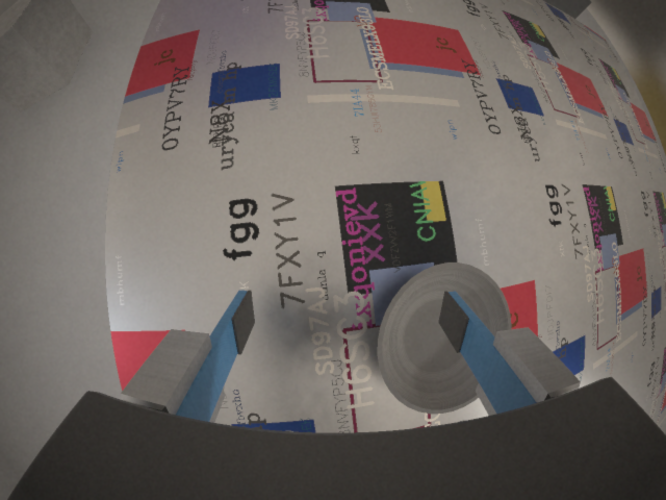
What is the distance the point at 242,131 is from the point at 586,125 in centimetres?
39.7

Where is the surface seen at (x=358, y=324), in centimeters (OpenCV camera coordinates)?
(1.6, 4.8, 17.8)

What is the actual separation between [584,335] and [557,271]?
0.084 meters

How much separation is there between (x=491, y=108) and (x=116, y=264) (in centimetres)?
34.1

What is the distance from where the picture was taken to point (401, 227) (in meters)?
0.188

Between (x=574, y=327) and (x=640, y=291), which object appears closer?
(x=574, y=327)

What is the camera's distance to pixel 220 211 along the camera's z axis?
177mm

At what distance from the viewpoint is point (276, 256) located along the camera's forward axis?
7.00 inches

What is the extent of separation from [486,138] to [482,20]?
0.647ft

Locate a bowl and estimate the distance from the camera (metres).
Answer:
(424, 344), 0.176 metres

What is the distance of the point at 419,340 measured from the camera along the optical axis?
0.176m

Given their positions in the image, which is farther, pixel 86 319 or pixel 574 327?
pixel 86 319

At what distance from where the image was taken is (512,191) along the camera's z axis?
203mm

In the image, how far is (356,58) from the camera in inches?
8.01

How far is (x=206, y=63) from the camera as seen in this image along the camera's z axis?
191 mm

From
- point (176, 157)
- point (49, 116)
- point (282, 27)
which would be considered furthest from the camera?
point (49, 116)

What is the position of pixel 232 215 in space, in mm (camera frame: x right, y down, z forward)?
(-66, -23, 178)

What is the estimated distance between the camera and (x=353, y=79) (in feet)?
0.656
